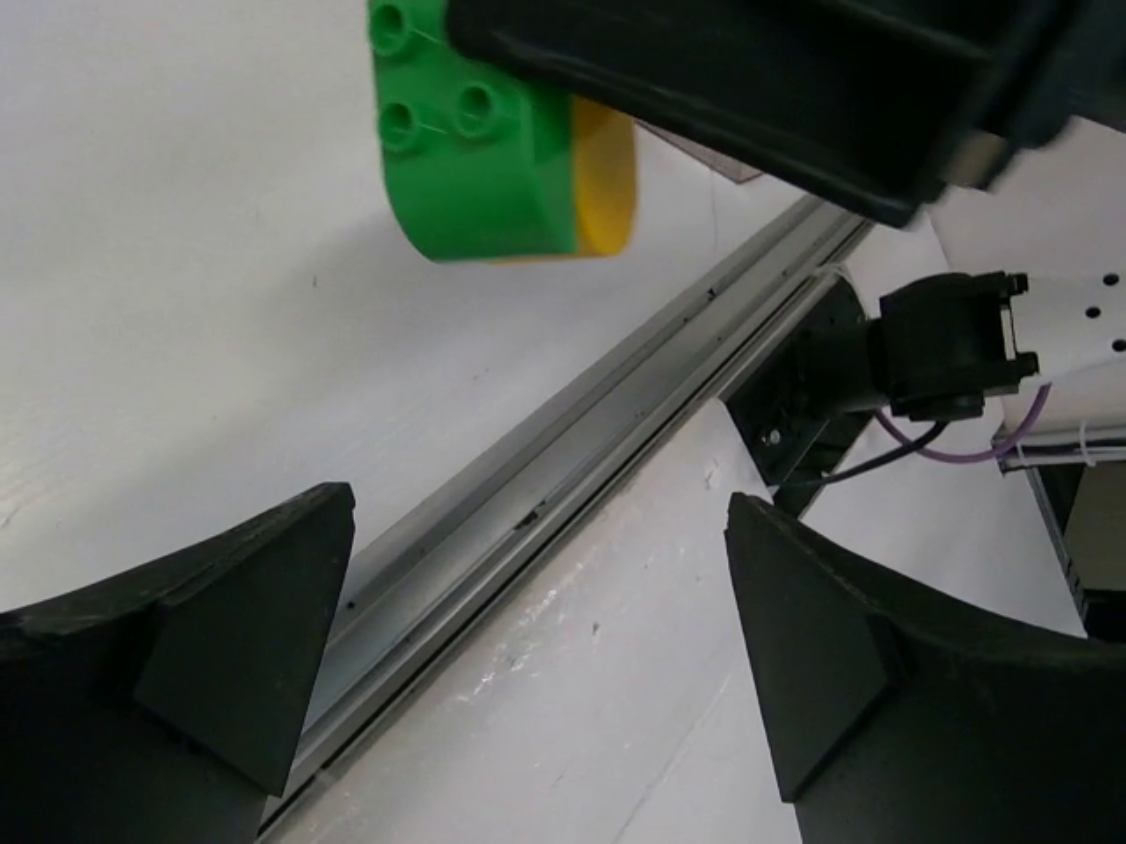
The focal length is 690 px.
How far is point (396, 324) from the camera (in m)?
0.324
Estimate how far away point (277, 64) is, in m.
0.301
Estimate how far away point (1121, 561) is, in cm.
305.6
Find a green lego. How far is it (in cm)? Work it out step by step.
Pixel: (479, 174)
Endpoints: (376, 132), (571, 121)
Apparent size = √((571 - 376)² + (132 - 121)²) = 195 px
Actual size ≈ 3.5 cm
Distance = focal length · actual size / apparent size = 690 · 3.5 / 195 = 12.4 cm
